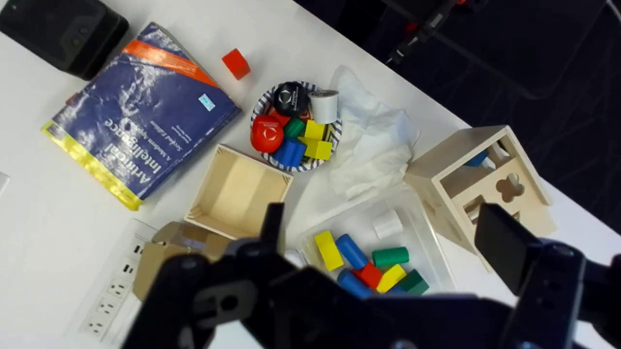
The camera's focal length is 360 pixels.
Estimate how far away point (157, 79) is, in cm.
54.6
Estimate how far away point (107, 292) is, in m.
0.607
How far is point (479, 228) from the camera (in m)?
0.159
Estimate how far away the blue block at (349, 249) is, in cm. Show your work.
Actual span: about 6.6 cm
Edge pixels: (339, 237), (363, 267)
Apparent span = sqrt((363 - 339)^2 + (267 - 237)^2) = 38 px
Distance from the camera = focal length * actual span / apparent span = 360 * 6.6 / 38 = 62.5 cm
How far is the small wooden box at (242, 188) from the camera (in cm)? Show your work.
Actual span: about 13.9 cm
Edge pixels: (221, 234), (256, 160)
Apparent span = sqrt((256 - 221)^2 + (234 - 160)^2) = 82 px
Distance from the camera = focal length * actual span / apparent span = 360 * 13.9 / 82 = 61.0 cm
